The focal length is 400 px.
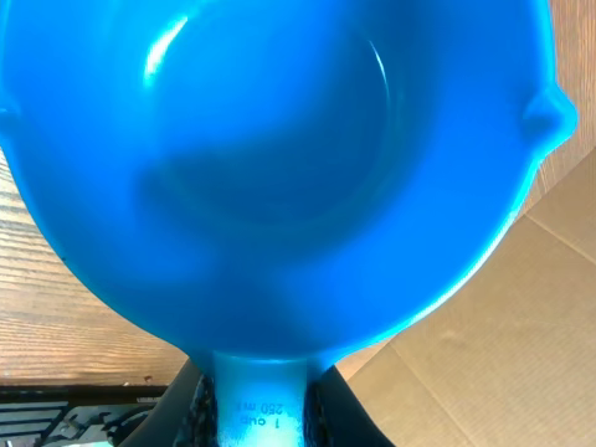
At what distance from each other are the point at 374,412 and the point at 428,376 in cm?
12.9

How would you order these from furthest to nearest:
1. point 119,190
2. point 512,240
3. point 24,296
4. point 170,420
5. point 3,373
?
1. point 512,240
2. point 3,373
3. point 24,296
4. point 119,190
5. point 170,420

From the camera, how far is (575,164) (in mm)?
793

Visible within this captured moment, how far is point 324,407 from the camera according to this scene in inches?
2.63

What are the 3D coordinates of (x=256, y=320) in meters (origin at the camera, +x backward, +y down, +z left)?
(-0.081, 0.020, 0.009)

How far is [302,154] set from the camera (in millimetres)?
106

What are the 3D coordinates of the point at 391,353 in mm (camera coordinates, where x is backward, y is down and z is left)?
(-829, 263, -188)

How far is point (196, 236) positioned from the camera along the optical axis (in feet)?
0.313

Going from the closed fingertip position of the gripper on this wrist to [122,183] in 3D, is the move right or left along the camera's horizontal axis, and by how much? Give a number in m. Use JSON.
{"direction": "left", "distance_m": 0.033}

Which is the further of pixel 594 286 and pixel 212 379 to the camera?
pixel 594 286

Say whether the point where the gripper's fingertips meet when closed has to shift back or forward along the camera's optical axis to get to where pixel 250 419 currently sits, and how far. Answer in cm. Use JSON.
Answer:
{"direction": "back", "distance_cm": 2.4}

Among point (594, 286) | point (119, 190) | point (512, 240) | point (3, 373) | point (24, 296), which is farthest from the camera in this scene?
point (512, 240)

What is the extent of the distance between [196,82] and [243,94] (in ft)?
0.041

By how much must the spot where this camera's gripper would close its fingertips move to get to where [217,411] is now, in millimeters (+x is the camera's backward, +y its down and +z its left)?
(22, 1, 7)

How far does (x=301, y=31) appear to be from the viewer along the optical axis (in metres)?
0.100

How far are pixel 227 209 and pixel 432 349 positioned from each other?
30.85 inches

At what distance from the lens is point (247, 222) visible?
10.4 cm

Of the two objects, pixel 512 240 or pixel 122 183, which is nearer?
pixel 122 183

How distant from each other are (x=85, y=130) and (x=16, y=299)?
293 mm

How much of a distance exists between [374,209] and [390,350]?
796 mm

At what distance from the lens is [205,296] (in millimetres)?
84

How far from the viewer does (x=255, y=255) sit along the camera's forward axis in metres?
0.097

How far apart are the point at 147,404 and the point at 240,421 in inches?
17.91

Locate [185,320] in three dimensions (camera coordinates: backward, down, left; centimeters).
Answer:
(-7.8, 1.9, 2.2)

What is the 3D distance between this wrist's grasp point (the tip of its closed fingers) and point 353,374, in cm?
81.2

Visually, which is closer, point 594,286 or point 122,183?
point 122,183

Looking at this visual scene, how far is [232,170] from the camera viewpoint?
0.345ft
